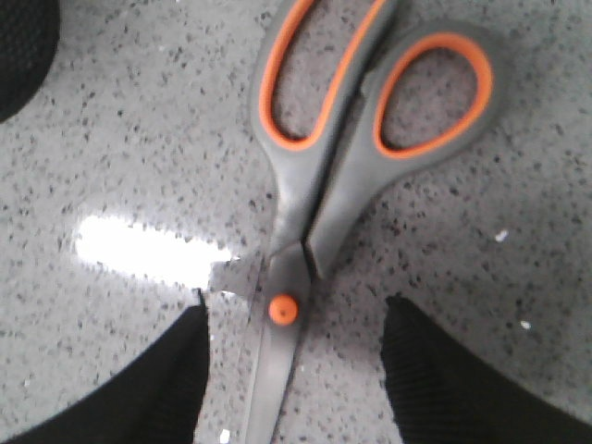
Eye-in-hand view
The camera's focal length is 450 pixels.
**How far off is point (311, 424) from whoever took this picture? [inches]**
6.6 inches

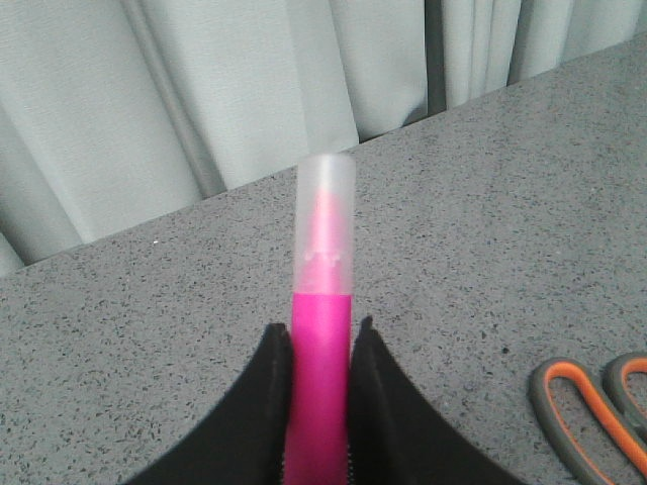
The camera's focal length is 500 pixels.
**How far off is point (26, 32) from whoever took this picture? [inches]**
10.7 inches

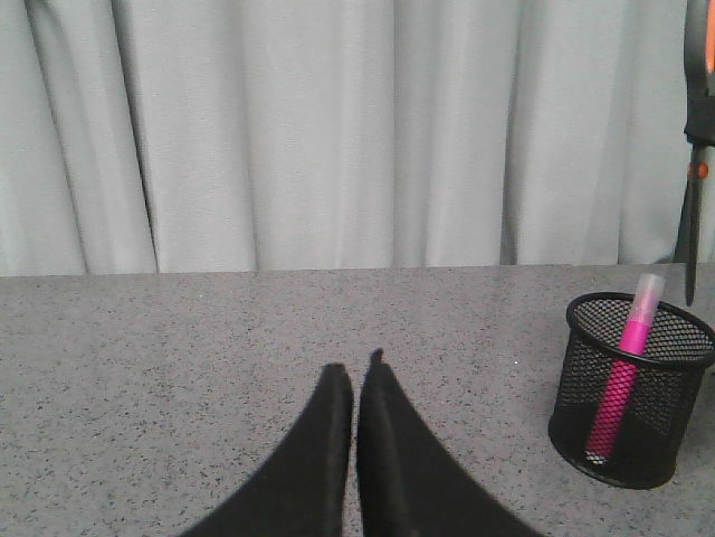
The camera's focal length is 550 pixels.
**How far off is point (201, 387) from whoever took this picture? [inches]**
16.9 inches

